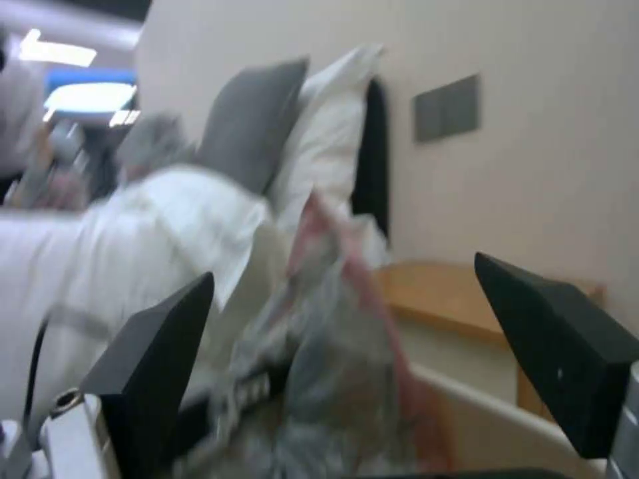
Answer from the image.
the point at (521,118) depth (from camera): 0.650 m.
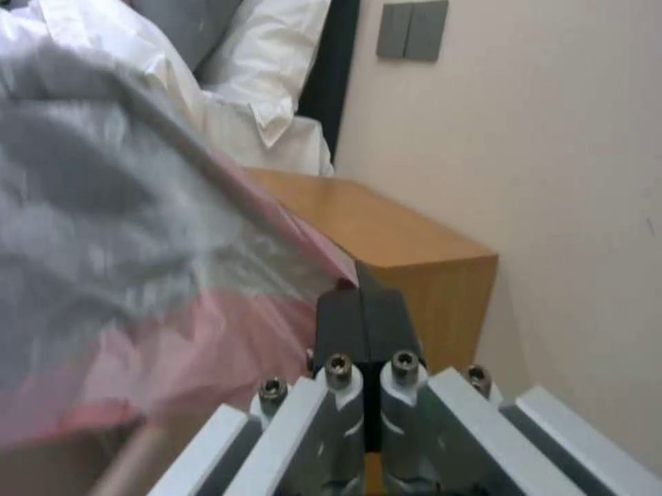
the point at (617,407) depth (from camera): 0.484 m.
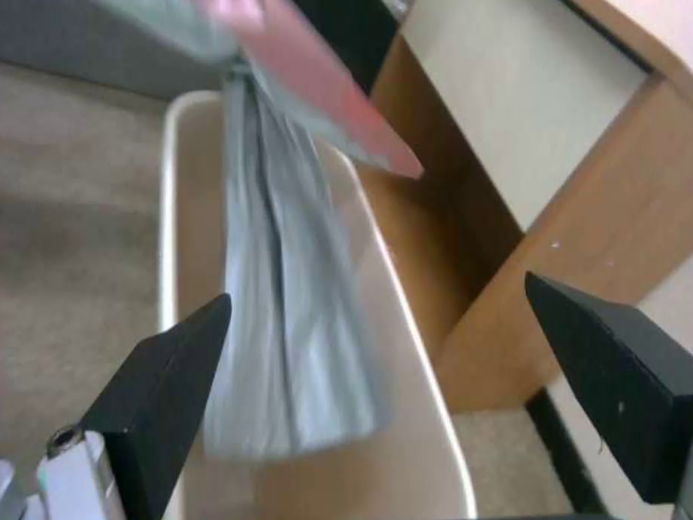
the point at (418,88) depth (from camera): 0.687 m.
